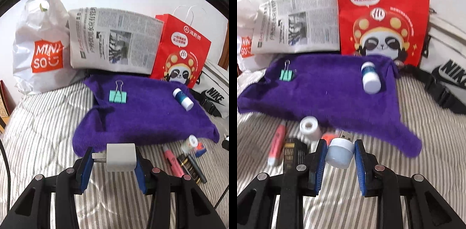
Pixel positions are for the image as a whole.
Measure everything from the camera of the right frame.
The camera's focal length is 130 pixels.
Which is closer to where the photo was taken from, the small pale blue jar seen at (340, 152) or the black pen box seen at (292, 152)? The small pale blue jar.
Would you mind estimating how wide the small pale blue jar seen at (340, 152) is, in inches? 0.9 in.
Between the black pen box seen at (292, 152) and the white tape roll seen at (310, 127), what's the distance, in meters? 0.047 m.
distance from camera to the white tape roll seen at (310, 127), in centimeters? 19.3 cm.
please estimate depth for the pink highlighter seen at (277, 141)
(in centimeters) 19.4 cm.
